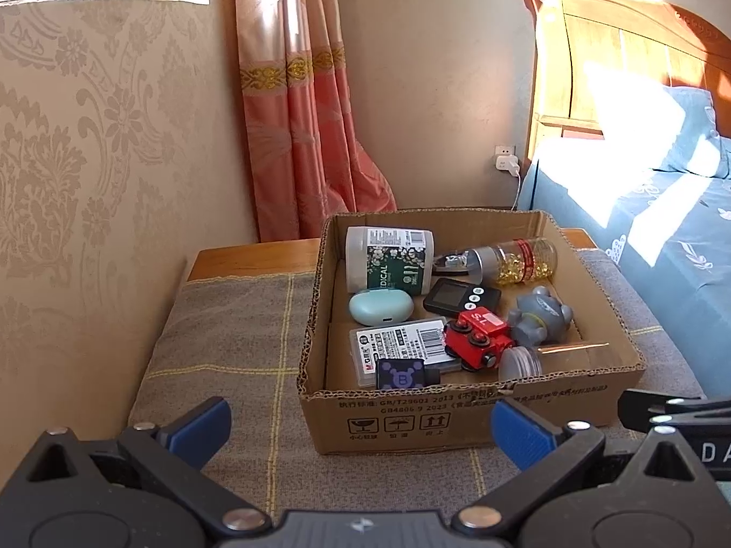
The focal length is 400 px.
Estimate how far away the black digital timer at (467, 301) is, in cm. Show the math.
Real size ≈ 7.0 cm
Edge pixels: (428, 293), (497, 308)
Size in the image = √((497 - 428)² + (308 - 293)²) = 71 px
Distance from the camera = focal length · real size / size in the image = 400 · 7.0 / 71 = 39.4 cm
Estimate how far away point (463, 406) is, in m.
0.249
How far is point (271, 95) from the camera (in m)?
0.746
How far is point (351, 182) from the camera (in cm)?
114.4
